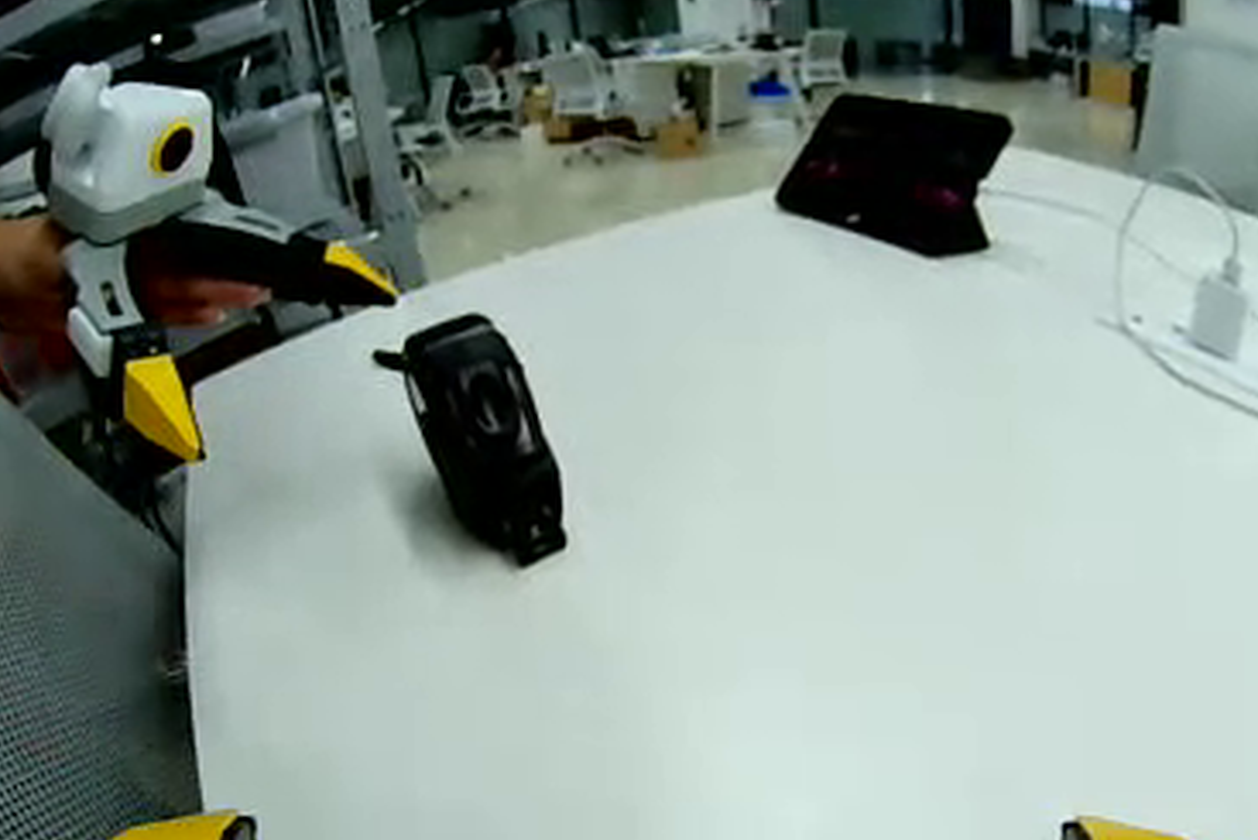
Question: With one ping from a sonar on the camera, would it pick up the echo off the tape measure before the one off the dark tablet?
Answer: yes

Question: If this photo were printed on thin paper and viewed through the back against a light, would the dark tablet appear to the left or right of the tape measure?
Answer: left

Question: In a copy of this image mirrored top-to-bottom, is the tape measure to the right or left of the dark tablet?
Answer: left

